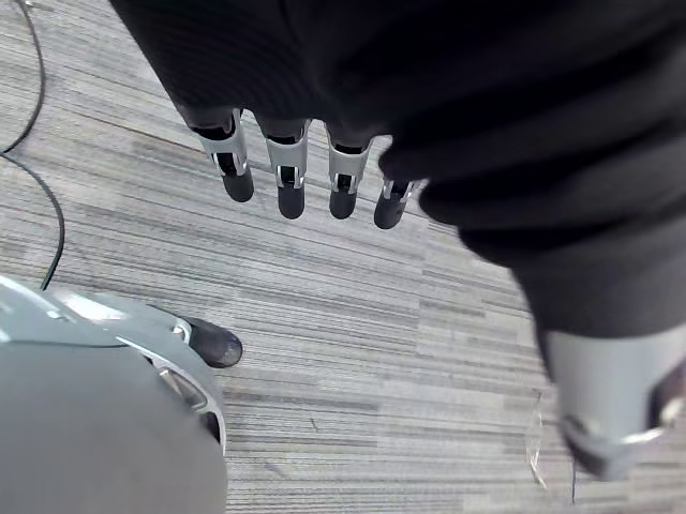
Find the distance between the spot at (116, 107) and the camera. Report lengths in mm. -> Approx. 547 millimetres
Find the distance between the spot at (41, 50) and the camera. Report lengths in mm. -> Approx. 521 millimetres
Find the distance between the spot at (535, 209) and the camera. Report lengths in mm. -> Approx. 44 millimetres
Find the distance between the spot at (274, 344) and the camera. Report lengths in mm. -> Approx. 577 millimetres
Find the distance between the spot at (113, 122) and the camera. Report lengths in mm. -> Approx. 541 millimetres
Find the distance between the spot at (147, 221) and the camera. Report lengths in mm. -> Approx. 535 millimetres
